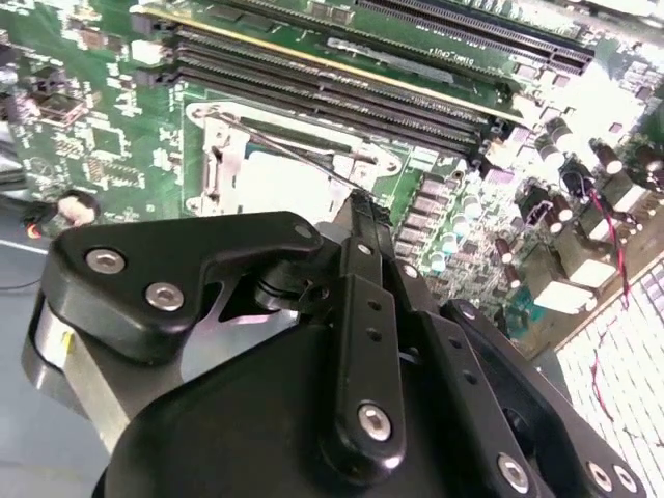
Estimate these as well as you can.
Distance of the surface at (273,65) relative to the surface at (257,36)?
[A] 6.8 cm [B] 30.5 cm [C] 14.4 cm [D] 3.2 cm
D
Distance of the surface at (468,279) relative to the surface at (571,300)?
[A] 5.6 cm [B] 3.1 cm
A
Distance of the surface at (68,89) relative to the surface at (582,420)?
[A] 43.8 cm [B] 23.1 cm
B
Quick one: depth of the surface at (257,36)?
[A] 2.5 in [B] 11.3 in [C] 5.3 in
C
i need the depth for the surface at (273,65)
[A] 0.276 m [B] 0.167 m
B
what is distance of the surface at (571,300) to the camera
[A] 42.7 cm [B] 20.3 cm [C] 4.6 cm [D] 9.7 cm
B
